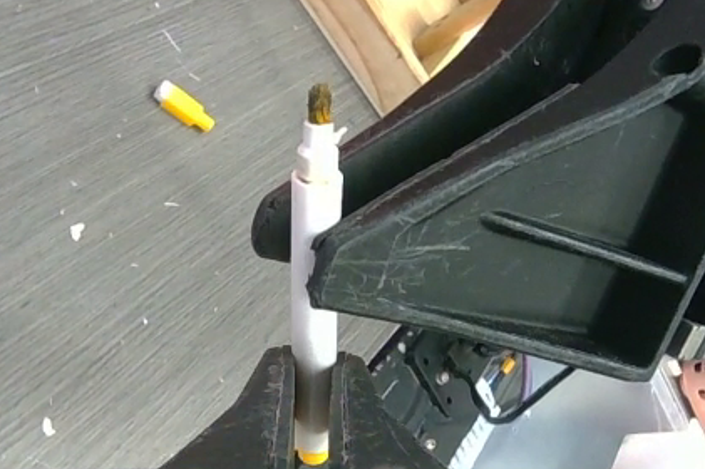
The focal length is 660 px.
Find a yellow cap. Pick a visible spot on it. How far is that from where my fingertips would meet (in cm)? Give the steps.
Where the fingertips would meet: at (306, 364), depth ~ 14.9 cm
Yellow cap: at (169, 94), depth ~ 41.0 cm
Forward = object depth - fingertip depth = 41.0 - 14.9 = 26.1 cm
Right of the fingertips ~ -9.0 cm
Down from the fingertips ~ -13.9 cm
Total distance = sqrt(forward**2 + right**2 + down**2) = sqrt(26.1**2 + (-9.0)**2 + (-13.9)**2) = 30.9 cm
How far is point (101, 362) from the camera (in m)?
0.356
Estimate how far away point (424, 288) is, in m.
0.127
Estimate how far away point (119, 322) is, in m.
0.368
